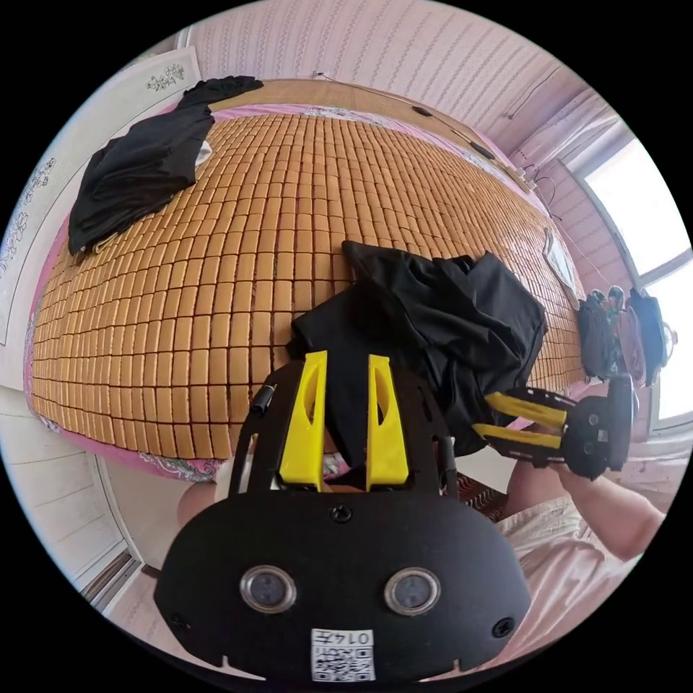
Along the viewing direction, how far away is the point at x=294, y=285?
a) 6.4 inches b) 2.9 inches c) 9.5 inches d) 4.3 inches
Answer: c)
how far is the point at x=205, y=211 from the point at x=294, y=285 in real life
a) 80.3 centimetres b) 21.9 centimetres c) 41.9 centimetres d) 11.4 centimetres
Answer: b)
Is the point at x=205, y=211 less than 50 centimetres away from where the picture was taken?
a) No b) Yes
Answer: b)
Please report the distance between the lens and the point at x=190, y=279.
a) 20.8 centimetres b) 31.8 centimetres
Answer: a)
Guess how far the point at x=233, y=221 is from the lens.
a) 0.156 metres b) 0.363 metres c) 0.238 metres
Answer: c)
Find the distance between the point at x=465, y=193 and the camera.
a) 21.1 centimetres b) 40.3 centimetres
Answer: b)
